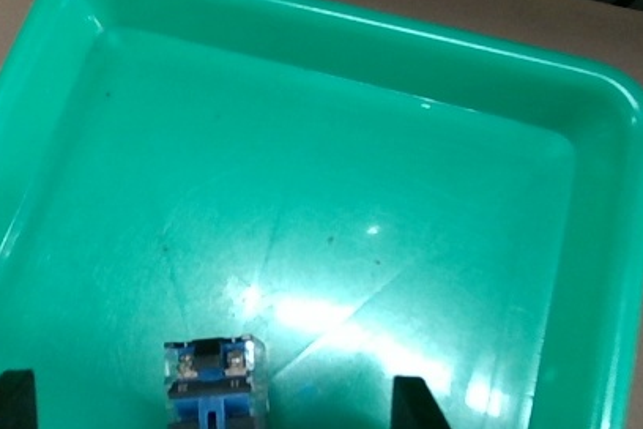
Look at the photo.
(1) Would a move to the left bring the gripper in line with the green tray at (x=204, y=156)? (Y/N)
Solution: Y
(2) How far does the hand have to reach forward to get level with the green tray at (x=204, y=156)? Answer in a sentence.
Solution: Projected onto the approach axis, the distance from the fingertips to the green tray at (x=204, y=156) comes to 3.9 inches.
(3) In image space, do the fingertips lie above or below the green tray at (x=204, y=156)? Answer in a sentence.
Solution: In the photo, the fingertips are below the green tray at (x=204, y=156).
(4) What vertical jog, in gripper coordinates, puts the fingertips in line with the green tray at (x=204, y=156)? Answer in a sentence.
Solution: The up/down offset of the green tray at (x=204, y=156) from the tool axis, in gripper coordinates, is 2.1 inches up.
